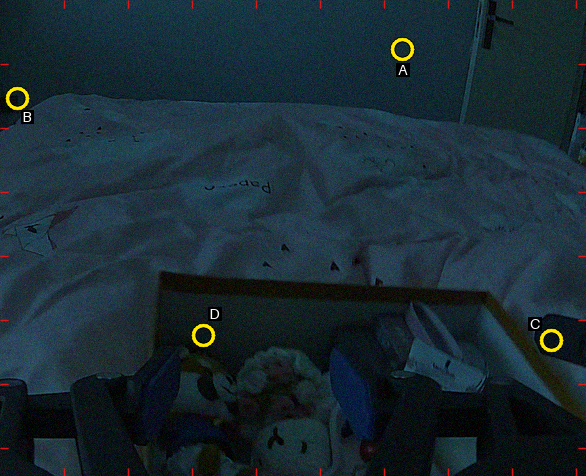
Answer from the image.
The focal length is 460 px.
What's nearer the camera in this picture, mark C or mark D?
Mark C.
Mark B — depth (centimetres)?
Approximately 187.8 cm.
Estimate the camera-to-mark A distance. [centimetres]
Approximately 203.6 cm.
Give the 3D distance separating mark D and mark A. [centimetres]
Approximately 204.7 cm.
